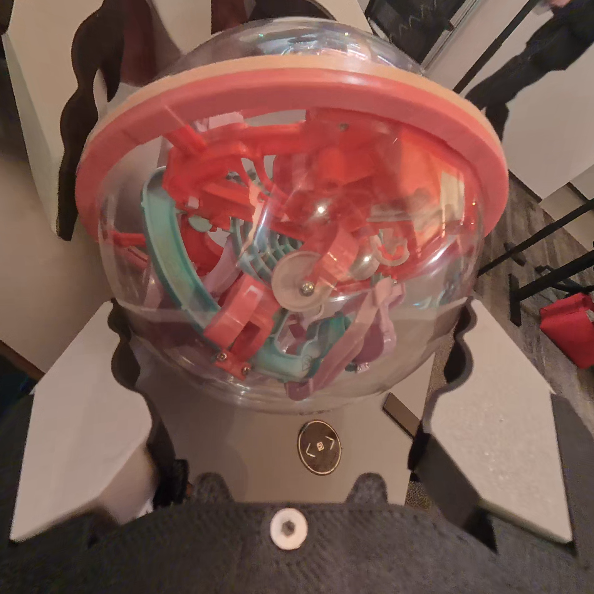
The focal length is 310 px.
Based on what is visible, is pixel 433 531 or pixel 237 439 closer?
pixel 433 531

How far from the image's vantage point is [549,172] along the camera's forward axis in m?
3.923

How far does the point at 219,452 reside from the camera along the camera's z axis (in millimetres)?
175

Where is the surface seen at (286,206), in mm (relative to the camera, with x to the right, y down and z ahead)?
(-3, -25, 88)

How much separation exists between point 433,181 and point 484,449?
2.73 inches

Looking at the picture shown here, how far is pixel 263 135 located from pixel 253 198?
16 millimetres

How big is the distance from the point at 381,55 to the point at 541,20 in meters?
4.704

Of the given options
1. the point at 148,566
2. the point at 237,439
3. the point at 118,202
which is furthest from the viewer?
the point at 237,439

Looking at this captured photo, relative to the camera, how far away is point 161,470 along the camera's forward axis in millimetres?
68

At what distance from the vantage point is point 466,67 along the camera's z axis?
3.676m

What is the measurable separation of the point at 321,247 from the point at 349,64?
1.62 inches

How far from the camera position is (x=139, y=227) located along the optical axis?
0.093m

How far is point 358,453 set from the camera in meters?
0.218

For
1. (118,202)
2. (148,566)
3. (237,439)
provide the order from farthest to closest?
(237,439) → (118,202) → (148,566)

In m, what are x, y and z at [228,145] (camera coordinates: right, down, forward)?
(-0.018, -0.038, 0.081)

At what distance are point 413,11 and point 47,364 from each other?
242.7 centimetres

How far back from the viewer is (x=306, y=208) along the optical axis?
0.289 ft

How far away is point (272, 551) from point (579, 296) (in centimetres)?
292.8

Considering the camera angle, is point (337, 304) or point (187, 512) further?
point (337, 304)

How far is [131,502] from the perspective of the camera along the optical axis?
60 mm

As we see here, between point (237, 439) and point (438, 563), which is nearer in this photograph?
point (438, 563)

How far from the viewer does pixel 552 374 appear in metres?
1.973

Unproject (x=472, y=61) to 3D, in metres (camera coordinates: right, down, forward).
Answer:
(1.940, -2.601, 3.631)
